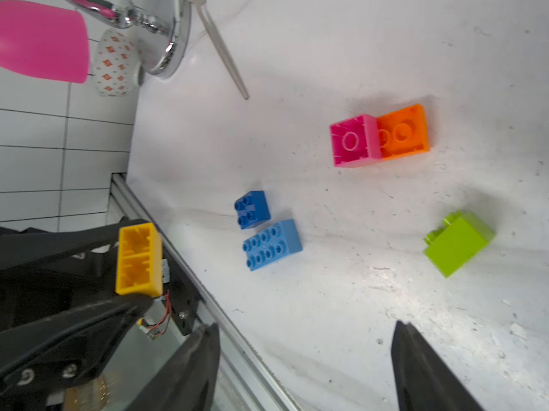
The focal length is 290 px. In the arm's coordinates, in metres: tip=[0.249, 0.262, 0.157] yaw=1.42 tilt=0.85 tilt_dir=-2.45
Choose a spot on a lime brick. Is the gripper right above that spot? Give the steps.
Lime brick: at (458, 242)
Spot straight below the gripper: (437, 265)
Gap right in the picture ~ 0.021 m
Gap up in the picture ~ 0.021 m
Picture right, in the arm's axes = (cos(yaw), sin(yaw)) = (cos(1.42), sin(1.42)) = (0.150, 0.989)
Picture up, in the arm's axes = (-sin(yaw), cos(yaw)) = (-0.989, 0.150)
Move = gap right * picture right + gap up * picture up = 0.021 * (0.150, 0.989) + 0.021 * (-0.989, 0.150) = (-0.018, 0.024) m
Goal = tip + move = (0.249, 0.262) + (-0.018, 0.024) = (0.231, 0.286) m
Distance to move = sqrt((-0.018)**2 + 0.024**2) = 0.030 m
Lined up (within 0.02 m)? 0.030 >= 0.02, so no
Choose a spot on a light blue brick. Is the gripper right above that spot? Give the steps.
Light blue brick: at (272, 250)
Spot straight below the gripper: (437, 265)
Gap right in the picture ~ -0.147 m
Gap up in the picture ~ -0.005 m (measured parallel to the ground, though from here the point appears above the landing spot)
Picture right, in the arm's axes = (cos(yaw), sin(yaw)) = (cos(1.42), sin(1.42)) = (0.150, 0.989)
Picture up, in the arm's axes = (-sin(yaw), cos(yaw)) = (-0.989, 0.150)
Move = gap right * picture right + gap up * picture up = -0.147 * (0.150, 0.989) + (-0.005) * (-0.989, 0.150) = (-0.017, -0.146) m
Goal = tip + move = (0.249, 0.262) + (-0.017, -0.146) = (0.232, 0.116) m
Distance to move = sqrt((-0.017)**2 + (-0.146)**2) = 0.147 m
Lined up (within 0.02 m)? 0.147 >= 0.02, so no
